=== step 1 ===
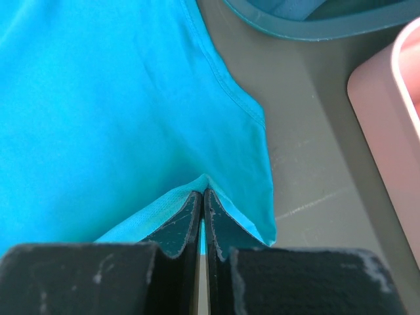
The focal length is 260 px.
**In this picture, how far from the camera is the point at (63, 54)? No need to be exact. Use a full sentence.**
From where the picture was taken, the point at (63, 54) is about 251 millimetres away.

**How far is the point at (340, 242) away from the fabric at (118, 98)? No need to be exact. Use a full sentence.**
The distance from the point at (340, 242) to the fabric at (118, 98) is 265 millimetres.

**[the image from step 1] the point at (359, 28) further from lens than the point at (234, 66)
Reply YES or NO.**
NO

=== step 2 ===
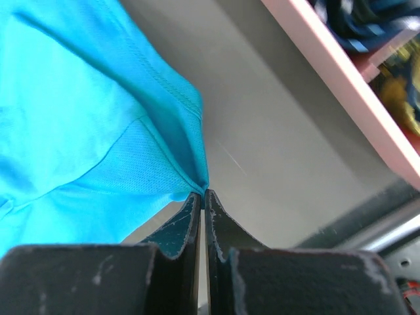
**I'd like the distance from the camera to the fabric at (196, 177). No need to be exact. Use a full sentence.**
The estimated depth of the fabric at (196, 177) from the camera is 183 millimetres.

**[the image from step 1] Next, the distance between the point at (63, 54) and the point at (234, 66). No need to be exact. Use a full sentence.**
In the real scene, the point at (63, 54) and the point at (234, 66) are separated by 168 millimetres, point to point.

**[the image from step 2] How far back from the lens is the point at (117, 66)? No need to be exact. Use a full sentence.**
Along the camera's viewing axis, the point at (117, 66) is 189 millimetres out.

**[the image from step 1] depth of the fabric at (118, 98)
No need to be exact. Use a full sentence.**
Seen from the camera, the fabric at (118, 98) lies at a depth of 251 millimetres.

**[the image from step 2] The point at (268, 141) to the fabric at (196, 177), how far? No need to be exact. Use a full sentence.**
A string stretched from the point at (268, 141) to the fabric at (196, 177) would measure 71 millimetres.

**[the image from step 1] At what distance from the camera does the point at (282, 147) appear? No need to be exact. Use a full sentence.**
Seen from the camera, the point at (282, 147) lies at a depth of 253 millimetres.

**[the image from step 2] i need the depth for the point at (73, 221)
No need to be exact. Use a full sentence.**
Relative to the camera, the point at (73, 221) sits at a depth of 215 millimetres.

